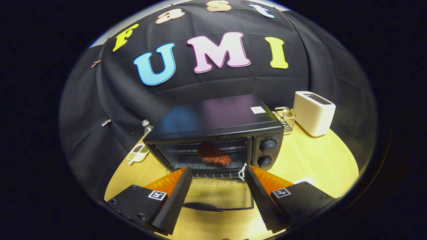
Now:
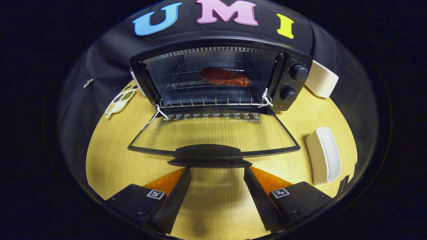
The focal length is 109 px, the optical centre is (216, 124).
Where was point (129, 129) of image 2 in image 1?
[149, 178]
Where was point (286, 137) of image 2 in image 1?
hidden
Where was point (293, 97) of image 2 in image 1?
[267, 164]
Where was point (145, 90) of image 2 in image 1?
[158, 159]
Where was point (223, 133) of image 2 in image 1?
[215, 191]
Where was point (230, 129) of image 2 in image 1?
[220, 187]
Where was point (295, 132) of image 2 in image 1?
hidden
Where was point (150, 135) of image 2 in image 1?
hidden
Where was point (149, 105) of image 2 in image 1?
hidden
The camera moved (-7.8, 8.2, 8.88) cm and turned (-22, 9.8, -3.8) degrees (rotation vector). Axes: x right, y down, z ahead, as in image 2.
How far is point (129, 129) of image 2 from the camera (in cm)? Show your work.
Match in image 1: (149, 178)
Lens distortion: too large to triangulate
Estimated depth ≈ 24.7 cm
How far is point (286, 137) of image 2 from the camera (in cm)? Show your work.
Match in image 1: hidden, so can't triangulate
Estimated depth ≈ 21.4 cm
